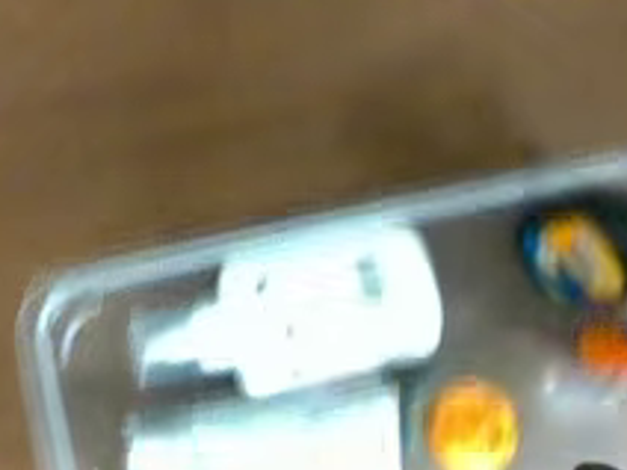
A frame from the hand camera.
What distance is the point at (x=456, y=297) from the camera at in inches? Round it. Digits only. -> 20
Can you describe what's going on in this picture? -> It's a blurry view of a metallic-looking tray resting on a brown surface. Inside are bright white objects on the left and some smaller colourful items, including orange and yellow ones, on the right.
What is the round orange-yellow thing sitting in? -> It is sitting in the silvery-grey tray.
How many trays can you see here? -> There is one tray.
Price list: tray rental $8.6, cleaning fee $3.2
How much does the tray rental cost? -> $8.6
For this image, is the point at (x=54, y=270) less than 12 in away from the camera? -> Nope.
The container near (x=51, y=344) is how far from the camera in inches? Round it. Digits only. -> 17
